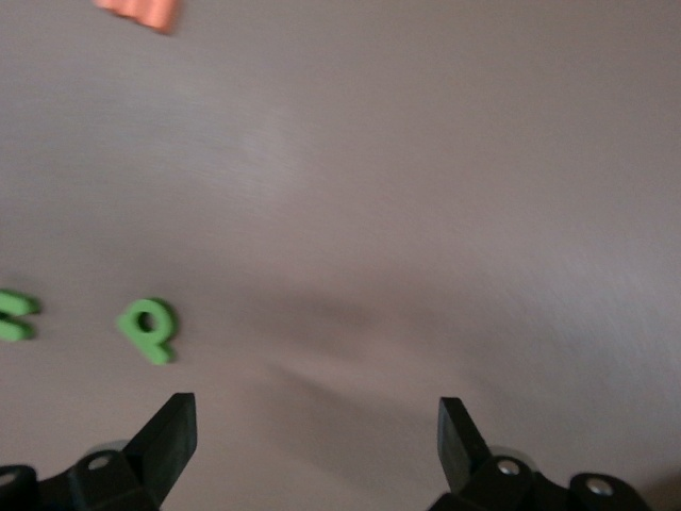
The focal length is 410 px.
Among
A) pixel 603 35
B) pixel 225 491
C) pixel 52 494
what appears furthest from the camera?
pixel 225 491

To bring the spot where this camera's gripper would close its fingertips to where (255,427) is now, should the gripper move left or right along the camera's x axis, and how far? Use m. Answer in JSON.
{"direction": "left", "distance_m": 0.036}

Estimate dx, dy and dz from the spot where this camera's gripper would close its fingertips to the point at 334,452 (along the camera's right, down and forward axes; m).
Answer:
(0.005, 0.039, 0.052)

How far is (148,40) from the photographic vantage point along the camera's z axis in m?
0.200

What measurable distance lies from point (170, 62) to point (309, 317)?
0.143m

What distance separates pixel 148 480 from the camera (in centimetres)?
11.4

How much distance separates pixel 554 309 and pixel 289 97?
16.7cm

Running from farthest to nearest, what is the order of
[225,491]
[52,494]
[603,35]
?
[225,491], [603,35], [52,494]

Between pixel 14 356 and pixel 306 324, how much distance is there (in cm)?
15.8

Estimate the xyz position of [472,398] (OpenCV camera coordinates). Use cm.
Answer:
(6.6, 7.1, 21.0)

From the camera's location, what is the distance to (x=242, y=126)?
0.202 metres

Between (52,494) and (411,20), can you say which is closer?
(52,494)

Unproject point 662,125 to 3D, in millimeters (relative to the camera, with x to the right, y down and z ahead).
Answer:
(151, -64, 194)

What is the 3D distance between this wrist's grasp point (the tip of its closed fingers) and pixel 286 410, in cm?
5.7

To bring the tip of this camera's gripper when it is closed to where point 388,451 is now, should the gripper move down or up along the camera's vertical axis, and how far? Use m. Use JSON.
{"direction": "down", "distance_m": 0.038}

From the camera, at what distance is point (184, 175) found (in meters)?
0.205

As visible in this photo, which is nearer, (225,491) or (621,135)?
(621,135)

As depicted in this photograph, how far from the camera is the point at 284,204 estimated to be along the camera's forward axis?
0.205 m

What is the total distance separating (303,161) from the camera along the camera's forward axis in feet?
0.664

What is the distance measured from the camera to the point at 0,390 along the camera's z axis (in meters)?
0.220

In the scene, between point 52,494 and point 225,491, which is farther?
point 225,491

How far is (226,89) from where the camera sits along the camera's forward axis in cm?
20.1

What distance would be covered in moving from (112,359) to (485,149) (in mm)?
219

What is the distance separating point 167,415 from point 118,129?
14.8cm

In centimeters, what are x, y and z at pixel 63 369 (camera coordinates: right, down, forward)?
(-14.9, 5.8, 21.7)

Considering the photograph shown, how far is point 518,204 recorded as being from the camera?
0.201 metres

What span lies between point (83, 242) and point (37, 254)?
26mm
